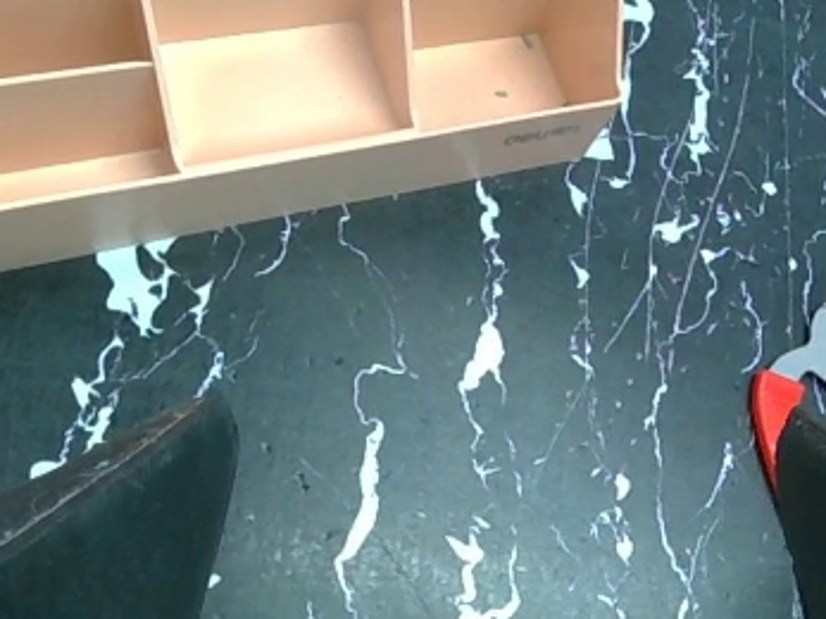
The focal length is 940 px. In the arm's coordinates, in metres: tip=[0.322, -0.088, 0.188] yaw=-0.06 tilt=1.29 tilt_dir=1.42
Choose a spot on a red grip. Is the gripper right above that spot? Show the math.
Red grip: at (774, 394)
Going straight down, the gripper lands at: (355, 565)
Gap right in the picture: about 0.157 m
Gap up in the picture: about 0.070 m
Picture right, in the arm's axes = (cos(yaw), sin(yaw)) = (cos(-0.06), sin(-0.06)) = (0.998, -0.060)
Picture up, in the arm's axes = (-sin(yaw), cos(yaw)) = (0.060, 0.998)
Move = gap right * picture right + gap up * picture up = 0.157 * (0.998, -0.060) + 0.070 * (0.060, 0.998) = (0.161, 0.060) m
Goal = tip + move = (0.322, -0.088) + (0.161, 0.060) = (0.483, -0.028) m
Length of the move = sqrt(0.161^2 + 0.060^2) = 0.172 m
Lined up (within 0.02 m)? 0.172 >= 0.02, so no
